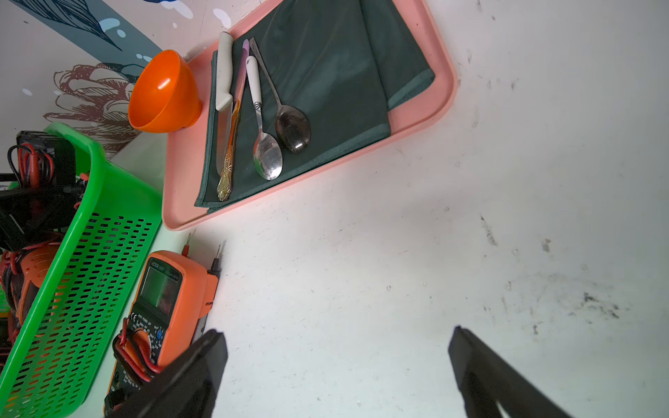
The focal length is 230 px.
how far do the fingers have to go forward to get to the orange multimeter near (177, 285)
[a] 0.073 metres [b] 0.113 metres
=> [b]
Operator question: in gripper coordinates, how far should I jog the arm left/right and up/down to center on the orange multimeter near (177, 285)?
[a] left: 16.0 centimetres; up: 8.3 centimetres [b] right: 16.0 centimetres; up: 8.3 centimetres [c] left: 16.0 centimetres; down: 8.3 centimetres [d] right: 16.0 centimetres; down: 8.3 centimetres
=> [c]
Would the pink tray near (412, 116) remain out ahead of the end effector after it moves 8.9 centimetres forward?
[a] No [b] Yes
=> [b]
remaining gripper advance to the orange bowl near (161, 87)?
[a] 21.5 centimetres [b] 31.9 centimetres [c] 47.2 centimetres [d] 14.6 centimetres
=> [b]
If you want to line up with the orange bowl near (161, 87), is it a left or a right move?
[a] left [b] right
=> [a]
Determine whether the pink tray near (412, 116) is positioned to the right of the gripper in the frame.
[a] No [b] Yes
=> [b]
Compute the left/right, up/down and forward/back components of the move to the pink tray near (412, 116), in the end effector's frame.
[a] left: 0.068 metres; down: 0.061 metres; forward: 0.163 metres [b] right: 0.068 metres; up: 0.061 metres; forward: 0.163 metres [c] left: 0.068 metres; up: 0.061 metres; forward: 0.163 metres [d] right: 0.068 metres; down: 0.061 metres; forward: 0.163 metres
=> [b]
